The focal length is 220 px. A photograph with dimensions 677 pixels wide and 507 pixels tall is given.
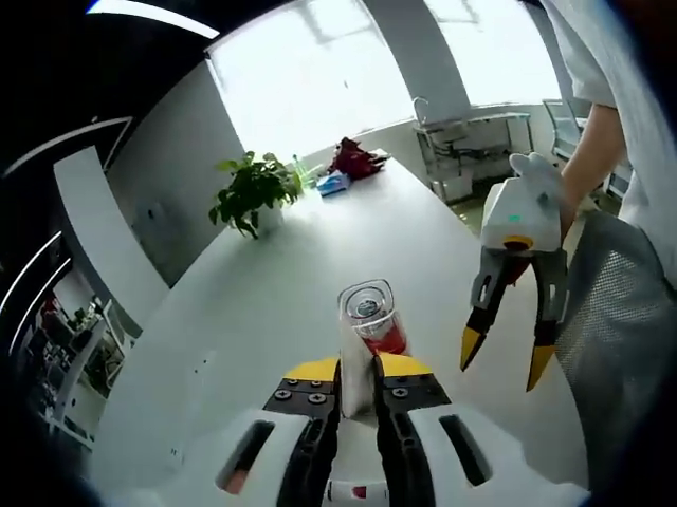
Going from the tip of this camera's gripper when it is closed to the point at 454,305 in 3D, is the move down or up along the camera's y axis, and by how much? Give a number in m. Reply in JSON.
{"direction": "down", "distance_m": 0.027}

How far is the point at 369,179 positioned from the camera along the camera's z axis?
3.222ft

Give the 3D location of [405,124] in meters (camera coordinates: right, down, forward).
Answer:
(0.612, -1.265, 1.870)

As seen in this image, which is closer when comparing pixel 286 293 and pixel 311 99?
pixel 286 293

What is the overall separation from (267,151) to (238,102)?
0.68 meters

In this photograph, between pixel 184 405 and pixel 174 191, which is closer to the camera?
pixel 184 405

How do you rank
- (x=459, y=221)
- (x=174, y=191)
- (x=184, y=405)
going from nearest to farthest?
1. (x=184, y=405)
2. (x=459, y=221)
3. (x=174, y=191)

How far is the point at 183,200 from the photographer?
222.2 cm

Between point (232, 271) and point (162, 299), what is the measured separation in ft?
7.74

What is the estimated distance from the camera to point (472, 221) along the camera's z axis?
1713mm

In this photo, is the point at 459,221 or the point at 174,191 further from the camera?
the point at 174,191

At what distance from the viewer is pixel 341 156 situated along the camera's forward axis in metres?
1.03

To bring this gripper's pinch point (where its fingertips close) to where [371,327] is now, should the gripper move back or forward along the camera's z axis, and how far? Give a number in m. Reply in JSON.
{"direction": "forward", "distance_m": 0.020}

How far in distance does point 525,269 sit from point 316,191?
1074 mm

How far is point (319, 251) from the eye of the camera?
582 mm

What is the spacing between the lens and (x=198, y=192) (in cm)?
220.2

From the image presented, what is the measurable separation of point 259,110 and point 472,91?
228.9 centimetres

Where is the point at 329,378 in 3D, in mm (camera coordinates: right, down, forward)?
(-6, 53, 85)

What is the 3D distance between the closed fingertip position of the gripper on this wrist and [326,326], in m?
0.25

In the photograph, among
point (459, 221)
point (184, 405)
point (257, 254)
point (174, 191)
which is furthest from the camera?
point (174, 191)

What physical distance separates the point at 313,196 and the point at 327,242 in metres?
0.53

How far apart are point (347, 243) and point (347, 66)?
209.2 cm

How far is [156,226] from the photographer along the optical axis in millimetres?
2324

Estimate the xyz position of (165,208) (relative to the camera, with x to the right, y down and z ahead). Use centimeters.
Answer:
(-235.3, -59.5, 224.0)

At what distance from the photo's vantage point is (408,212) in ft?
1.91

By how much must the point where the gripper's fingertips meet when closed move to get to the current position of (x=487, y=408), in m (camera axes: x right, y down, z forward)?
(0.158, 0.117, 0.036)

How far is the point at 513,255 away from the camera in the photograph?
17.1 centimetres
